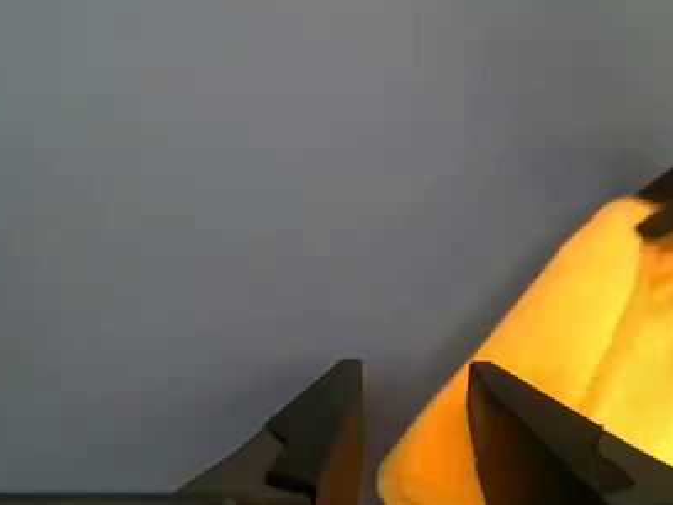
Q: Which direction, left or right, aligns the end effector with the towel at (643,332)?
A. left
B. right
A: B
